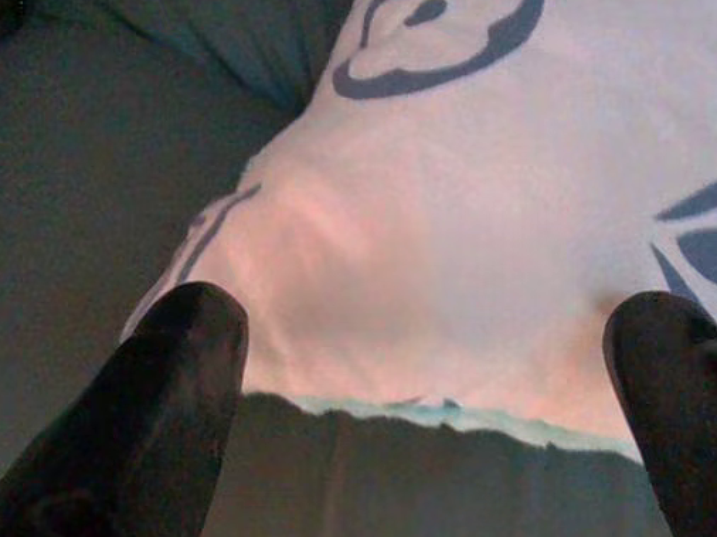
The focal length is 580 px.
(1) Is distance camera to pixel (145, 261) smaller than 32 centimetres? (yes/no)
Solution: Yes
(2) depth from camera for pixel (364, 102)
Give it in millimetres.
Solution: Looks like 133 millimetres.
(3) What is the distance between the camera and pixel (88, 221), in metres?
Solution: Pixel (88, 221) sits about 0.19 metres away.
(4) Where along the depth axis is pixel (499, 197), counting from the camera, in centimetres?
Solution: It's 12 centimetres away.
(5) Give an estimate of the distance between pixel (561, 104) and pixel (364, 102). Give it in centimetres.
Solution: Close to 4 centimetres.
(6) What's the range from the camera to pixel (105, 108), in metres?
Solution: 0.22 metres.
